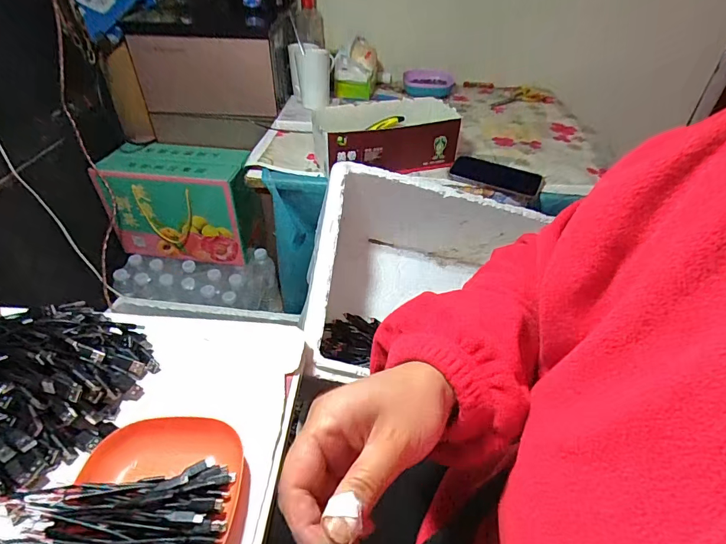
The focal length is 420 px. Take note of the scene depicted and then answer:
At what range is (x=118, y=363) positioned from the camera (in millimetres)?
452

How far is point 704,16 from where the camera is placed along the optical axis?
0.802 metres

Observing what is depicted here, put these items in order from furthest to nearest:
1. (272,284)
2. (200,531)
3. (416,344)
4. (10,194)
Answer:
(272,284) > (10,194) > (200,531) > (416,344)

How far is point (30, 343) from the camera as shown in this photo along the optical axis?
1.373 feet

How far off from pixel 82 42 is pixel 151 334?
73.7 cm

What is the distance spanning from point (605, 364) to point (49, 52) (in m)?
1.021

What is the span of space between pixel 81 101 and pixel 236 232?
1.345ft

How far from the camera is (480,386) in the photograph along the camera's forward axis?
26.5 cm

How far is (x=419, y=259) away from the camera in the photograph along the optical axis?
0.857 meters

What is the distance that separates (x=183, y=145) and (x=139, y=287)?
358 millimetres

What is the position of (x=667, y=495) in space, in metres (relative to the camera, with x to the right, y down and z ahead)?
(0.129, 0.095, 0.178)

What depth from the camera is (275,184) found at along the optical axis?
770 mm

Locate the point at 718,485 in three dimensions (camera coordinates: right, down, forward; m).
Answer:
(0.139, 0.084, 0.164)

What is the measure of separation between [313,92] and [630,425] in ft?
3.264

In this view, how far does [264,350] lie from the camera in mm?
494

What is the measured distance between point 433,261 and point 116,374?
598mm

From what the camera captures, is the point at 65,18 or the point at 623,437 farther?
the point at 65,18

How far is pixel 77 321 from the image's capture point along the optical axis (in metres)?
0.460

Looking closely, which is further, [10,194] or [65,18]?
[65,18]

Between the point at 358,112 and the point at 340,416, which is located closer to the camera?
the point at 340,416

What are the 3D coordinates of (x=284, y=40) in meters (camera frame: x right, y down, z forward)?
(-0.184, -0.542, 0.980)

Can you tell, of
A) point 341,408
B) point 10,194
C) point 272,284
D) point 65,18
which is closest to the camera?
point 341,408

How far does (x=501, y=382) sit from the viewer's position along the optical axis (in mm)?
263
